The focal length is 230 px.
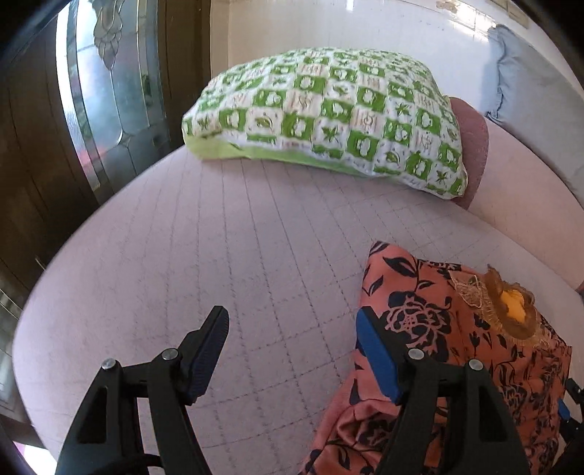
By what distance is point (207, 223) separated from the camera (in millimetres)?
260

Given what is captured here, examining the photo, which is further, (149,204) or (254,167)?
(254,167)

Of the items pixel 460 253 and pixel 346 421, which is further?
pixel 460 253

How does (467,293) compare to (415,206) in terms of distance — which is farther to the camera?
(415,206)

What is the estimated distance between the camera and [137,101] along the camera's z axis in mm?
484

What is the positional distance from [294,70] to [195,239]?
0.989ft

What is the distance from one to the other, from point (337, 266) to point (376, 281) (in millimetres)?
47

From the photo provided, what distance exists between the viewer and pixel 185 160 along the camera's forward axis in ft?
1.212

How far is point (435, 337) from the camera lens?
14.6 centimetres

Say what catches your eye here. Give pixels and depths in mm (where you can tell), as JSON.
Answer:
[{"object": "salmon floral garment", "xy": [438, 320], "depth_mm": 157}, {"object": "green-and-white checked pillow", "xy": [329, 110], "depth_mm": 270}, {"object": "glass pane", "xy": [101, 91]}]

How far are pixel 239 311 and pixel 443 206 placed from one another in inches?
15.47

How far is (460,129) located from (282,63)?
1.361 ft

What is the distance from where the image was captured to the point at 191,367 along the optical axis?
0.219 feet

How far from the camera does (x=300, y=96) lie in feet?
0.878

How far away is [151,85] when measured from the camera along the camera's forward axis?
1.612 feet

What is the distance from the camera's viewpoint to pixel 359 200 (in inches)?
12.46

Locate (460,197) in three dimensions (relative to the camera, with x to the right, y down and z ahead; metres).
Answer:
(0.381, -0.118, 0.387)

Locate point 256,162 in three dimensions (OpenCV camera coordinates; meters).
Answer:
(-0.059, -0.152, 0.364)
